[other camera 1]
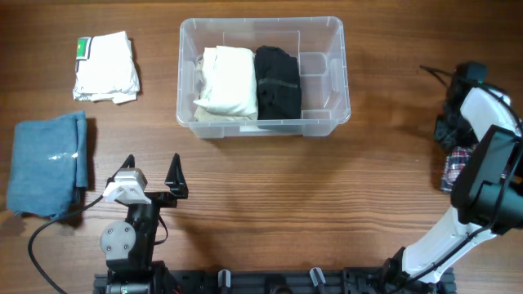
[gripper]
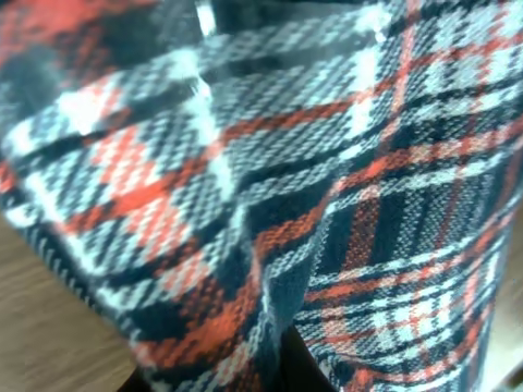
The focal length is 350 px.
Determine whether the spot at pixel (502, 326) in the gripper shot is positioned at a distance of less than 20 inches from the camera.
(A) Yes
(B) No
A
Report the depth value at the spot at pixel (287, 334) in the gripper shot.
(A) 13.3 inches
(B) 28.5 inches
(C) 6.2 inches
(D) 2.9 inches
D
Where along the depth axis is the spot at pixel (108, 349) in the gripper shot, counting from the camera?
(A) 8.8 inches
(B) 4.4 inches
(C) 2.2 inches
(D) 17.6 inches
B
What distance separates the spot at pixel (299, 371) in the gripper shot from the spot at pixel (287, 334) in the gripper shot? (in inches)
0.5 inches
